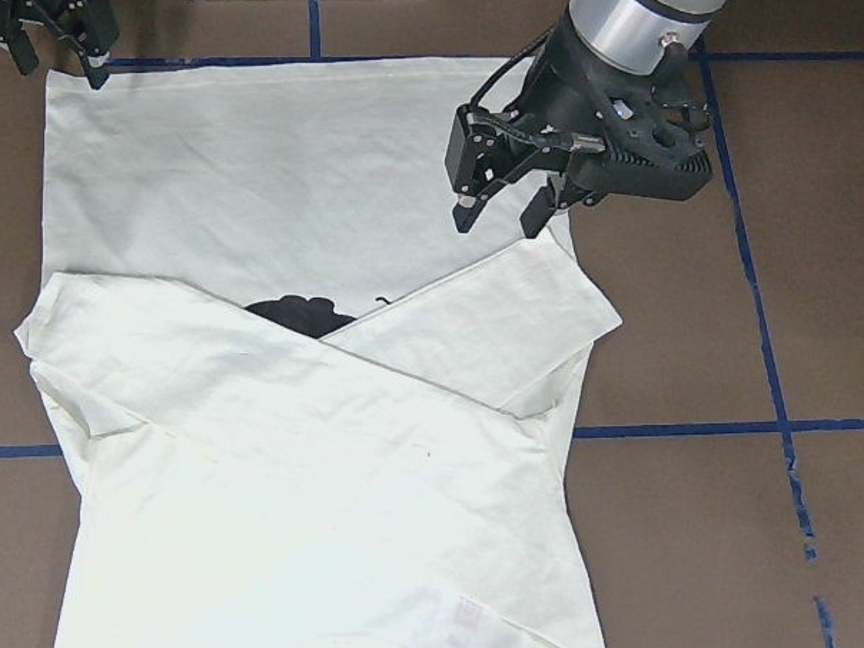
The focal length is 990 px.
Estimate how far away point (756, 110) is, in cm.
100.4
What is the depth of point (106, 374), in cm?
84.6
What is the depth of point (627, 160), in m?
0.549
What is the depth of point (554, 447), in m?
0.829
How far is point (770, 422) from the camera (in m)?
0.858
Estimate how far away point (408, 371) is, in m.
0.857
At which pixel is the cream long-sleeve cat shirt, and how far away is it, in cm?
(311, 472), 81.6 cm
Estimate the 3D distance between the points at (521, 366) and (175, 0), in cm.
52.3
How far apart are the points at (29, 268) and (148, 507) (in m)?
0.254
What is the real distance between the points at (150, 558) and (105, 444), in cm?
10.3
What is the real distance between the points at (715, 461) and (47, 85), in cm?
71.5
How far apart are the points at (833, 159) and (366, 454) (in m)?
0.551
